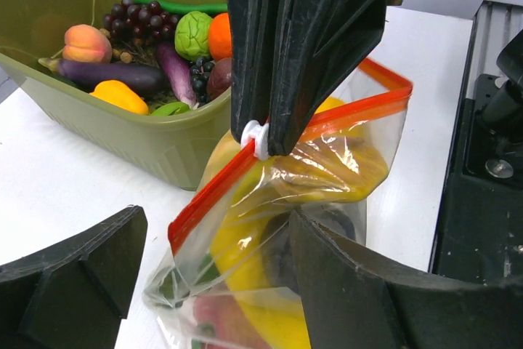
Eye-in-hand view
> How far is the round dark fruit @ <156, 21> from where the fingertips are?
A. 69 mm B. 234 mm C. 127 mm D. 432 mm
D. 432 mm
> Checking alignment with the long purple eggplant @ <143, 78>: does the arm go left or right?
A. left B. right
A. left
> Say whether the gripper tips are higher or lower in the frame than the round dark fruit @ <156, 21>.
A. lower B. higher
A. lower
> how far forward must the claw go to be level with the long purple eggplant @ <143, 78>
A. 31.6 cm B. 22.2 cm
A. 31.6 cm
